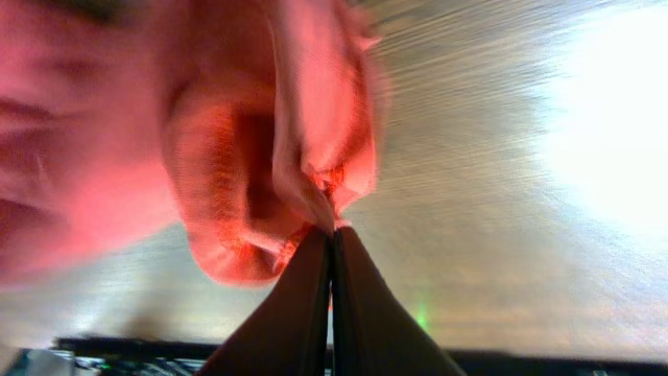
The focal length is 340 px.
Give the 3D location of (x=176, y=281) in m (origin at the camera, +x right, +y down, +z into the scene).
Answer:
(-0.152, 0.093, 0.332)

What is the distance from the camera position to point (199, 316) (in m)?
0.40

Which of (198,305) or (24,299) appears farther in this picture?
(24,299)

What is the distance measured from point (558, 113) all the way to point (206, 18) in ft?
0.49

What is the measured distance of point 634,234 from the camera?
0.18m

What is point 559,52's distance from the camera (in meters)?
0.12

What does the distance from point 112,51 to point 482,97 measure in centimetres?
16.5

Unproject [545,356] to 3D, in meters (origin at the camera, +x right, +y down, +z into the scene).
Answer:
(0.191, 0.151, 0.298)

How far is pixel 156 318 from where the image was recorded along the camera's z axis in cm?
42.9

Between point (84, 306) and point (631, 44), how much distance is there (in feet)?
1.93

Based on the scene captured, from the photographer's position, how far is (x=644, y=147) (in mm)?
144

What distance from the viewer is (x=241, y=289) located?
0.32m

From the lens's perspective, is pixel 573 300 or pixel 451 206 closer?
pixel 451 206

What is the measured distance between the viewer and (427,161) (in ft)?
0.56

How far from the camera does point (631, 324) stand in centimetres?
23.8

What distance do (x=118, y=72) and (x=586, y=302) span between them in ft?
1.03

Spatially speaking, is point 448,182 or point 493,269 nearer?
point 448,182
